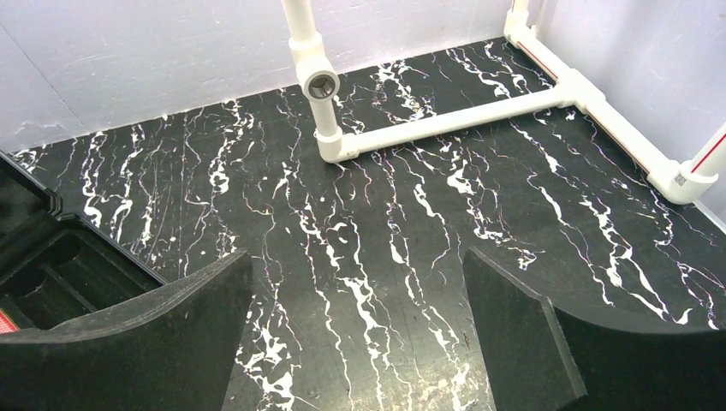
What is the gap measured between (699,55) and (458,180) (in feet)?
0.978

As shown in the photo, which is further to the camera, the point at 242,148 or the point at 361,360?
the point at 242,148

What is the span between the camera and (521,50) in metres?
0.630

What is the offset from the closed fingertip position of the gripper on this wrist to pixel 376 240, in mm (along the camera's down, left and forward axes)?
(17, -16, 281)

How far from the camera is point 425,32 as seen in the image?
635 millimetres

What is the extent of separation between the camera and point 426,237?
1.401 feet

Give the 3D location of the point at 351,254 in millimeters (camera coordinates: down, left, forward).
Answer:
(51, 14, 422)

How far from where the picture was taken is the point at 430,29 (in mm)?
634

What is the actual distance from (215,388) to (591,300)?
14.87 inches

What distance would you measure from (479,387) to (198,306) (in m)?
0.305

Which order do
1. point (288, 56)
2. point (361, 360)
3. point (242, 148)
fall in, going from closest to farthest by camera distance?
point (361, 360) → point (242, 148) → point (288, 56)

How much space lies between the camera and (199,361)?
10.0 centimetres

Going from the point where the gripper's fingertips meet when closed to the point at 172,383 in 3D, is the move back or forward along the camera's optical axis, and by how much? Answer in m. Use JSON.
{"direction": "back", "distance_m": 0.064}

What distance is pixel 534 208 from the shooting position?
43.9cm

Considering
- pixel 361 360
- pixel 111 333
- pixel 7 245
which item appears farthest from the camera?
pixel 7 245

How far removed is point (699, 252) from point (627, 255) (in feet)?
0.241

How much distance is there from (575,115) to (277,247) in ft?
1.484

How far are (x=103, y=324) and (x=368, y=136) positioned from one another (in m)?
0.444

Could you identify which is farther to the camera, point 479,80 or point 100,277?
point 479,80

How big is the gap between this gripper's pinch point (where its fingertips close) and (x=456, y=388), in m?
0.246

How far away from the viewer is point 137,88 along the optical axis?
56.4 cm

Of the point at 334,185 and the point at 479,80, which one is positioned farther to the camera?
the point at 479,80

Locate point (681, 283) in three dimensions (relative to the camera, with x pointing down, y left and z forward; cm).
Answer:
(7.5, -32.1, 37.1)

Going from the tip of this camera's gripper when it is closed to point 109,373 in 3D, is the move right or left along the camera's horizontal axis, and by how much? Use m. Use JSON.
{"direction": "left", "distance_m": 0.043}

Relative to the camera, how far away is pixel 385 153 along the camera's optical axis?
0.512m

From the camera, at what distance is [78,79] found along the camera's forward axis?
531 millimetres

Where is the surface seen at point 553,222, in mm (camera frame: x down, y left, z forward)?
(15, -219, 426)
